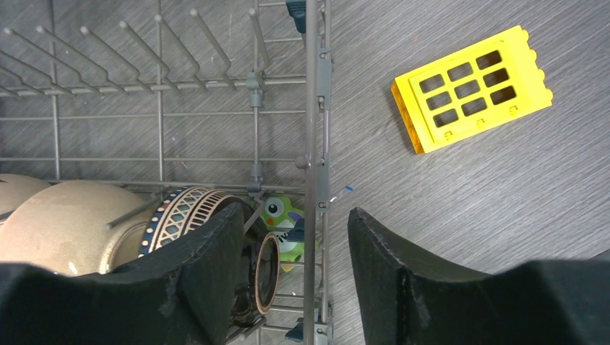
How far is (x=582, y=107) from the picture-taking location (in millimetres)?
247

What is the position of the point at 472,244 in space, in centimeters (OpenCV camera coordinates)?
(14.7, 5.8, 26.6)

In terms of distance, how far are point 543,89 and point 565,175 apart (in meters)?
0.080

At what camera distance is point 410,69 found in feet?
0.882

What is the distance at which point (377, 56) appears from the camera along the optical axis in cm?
27.3

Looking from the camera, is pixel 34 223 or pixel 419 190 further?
pixel 419 190

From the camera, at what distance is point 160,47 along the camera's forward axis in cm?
30.3

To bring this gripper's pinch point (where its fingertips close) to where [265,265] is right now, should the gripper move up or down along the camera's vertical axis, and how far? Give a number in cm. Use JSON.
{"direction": "down", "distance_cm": 4.0}

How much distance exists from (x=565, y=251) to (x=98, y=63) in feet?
1.535

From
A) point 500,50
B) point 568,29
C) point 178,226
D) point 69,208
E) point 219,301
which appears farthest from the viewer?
point 568,29

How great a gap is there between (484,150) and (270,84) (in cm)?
19.7

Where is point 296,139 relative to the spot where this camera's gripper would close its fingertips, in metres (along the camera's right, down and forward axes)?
(-0.001, -0.053, 0.139)

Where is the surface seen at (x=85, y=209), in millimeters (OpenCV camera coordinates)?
(-140, 21, 200)

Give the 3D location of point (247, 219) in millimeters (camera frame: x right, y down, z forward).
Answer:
(-33, 27, 192)

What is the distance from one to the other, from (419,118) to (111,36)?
0.310 m

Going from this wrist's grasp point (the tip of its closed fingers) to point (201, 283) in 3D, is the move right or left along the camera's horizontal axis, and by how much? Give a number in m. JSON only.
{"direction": "left", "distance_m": 0.025}

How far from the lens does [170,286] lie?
0.217 ft

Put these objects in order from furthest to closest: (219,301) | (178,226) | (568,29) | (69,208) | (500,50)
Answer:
1. (568,29)
2. (500,50)
3. (69,208)
4. (178,226)
5. (219,301)

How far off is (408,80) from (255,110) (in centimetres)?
13.0

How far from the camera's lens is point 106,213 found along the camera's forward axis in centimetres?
20.3

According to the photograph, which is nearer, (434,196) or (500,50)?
(500,50)

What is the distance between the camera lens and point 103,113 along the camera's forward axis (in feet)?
1.050

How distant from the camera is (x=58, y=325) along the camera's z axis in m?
0.040

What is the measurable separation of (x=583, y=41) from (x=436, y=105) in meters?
0.132

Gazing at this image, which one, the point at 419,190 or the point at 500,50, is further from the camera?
the point at 419,190

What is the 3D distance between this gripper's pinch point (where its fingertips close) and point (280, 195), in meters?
0.139

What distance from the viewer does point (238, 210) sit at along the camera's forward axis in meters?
0.138
